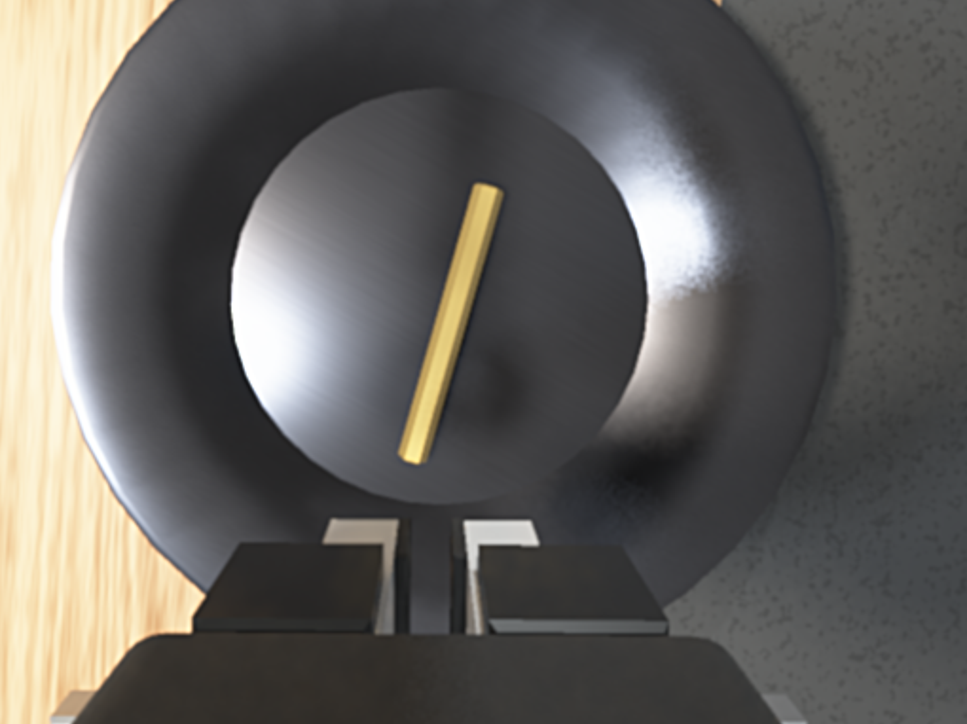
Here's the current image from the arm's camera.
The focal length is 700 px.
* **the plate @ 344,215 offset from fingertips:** 3 cm left, 7 cm up and 8 cm forward.
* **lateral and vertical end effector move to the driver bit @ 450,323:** 1 cm right and 4 cm up.
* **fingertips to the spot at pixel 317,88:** 3 cm left, 11 cm up and 8 cm forward.
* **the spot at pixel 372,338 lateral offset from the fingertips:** 2 cm left.
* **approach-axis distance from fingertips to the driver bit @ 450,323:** 7 cm.
